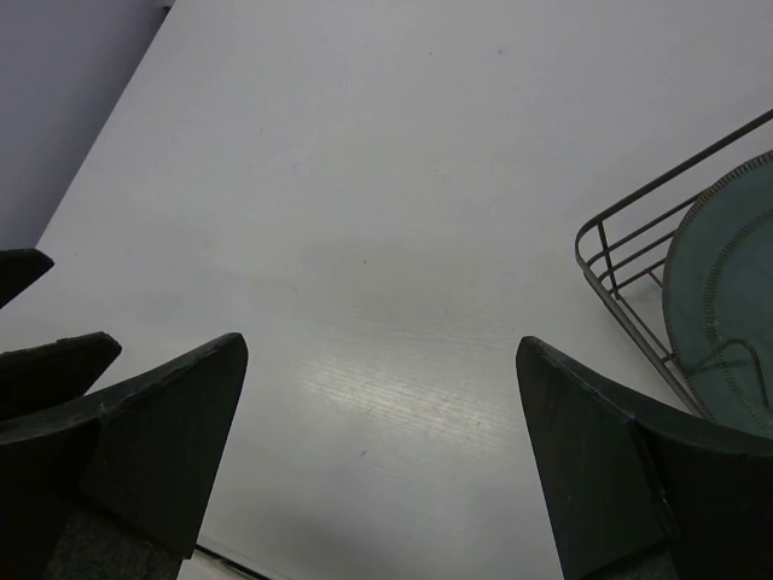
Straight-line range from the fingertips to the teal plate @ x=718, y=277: 24.1 cm.
